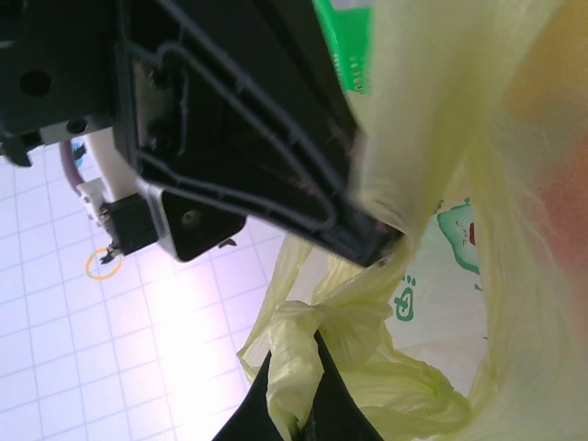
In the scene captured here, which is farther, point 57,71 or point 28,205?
point 28,205

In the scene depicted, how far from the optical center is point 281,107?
0.242 ft

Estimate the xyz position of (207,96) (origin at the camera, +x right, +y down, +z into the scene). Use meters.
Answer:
(-0.023, -0.034, 0.097)

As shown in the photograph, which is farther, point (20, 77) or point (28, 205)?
point (28, 205)

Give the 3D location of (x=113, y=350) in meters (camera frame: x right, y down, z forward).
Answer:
(-0.339, 0.242, 0.674)

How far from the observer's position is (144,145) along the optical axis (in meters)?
0.10

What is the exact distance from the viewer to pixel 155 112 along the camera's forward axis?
0.10m

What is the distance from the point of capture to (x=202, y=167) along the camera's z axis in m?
0.11

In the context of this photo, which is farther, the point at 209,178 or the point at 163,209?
the point at 163,209

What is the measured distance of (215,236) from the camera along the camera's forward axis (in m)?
0.17

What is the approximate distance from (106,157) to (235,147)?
0.06 m

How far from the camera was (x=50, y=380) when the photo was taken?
0.67m

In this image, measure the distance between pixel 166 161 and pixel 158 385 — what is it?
26.17 inches

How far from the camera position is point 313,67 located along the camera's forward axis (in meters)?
0.08

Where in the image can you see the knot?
(315, 317)

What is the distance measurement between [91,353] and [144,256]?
0.20 metres

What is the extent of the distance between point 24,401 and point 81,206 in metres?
0.38

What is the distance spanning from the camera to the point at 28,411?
66.0 centimetres
